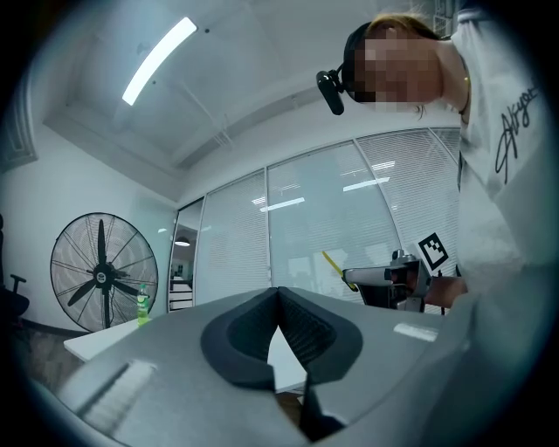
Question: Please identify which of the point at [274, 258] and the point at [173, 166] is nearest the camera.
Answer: the point at [274, 258]

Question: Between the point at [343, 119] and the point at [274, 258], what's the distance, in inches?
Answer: 77.4 inches

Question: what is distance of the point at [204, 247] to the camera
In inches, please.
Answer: 63.1 inches

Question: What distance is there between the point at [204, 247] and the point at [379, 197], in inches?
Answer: 80.2 inches

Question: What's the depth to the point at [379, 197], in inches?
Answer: 38.1 inches

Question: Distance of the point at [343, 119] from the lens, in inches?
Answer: 55.2 inches

